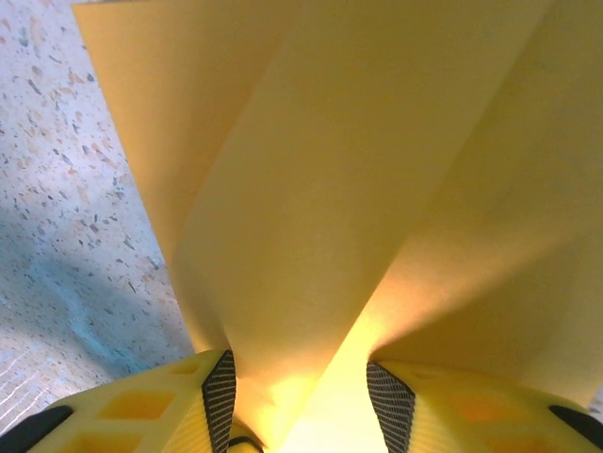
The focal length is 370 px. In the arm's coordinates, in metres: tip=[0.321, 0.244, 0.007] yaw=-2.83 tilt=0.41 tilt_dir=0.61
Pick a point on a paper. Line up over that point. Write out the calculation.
Paper: at (367, 178)
Where the gripper would land: (308, 367)
Offset right in the picture ~ 0.011 m
Offset up in the picture ~ 0.053 m
Picture right, in the arm's axes = (cos(yaw), sin(yaw)) = (cos(-2.83), sin(-2.83)) = (-0.952, -0.307)
Picture up, in the arm's axes = (-sin(yaw), cos(yaw)) = (0.307, -0.952)
Move = offset right * picture right + offset up * picture up = 0.011 * (-0.952, -0.307) + 0.053 * (0.307, -0.952) = (0.006, -0.054) m
New position = tip + move = (0.321, 0.244) + (0.006, -0.054) = (0.327, 0.190) m
Length of the move = sqrt(0.006**2 + (-0.054)**2) = 0.054 m
Lined up before the move (within 0.02 m)? 0.054 >= 0.02, so no
